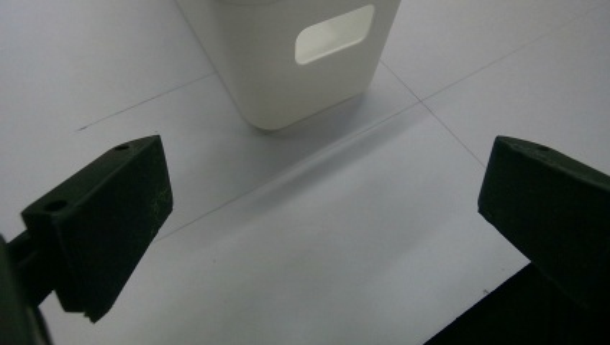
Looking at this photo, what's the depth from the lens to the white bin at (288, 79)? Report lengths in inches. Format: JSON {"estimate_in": 6.0}
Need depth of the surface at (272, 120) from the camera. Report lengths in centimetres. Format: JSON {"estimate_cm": 17.8}
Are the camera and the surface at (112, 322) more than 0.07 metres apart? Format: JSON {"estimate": true}
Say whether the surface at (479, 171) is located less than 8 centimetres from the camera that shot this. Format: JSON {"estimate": false}
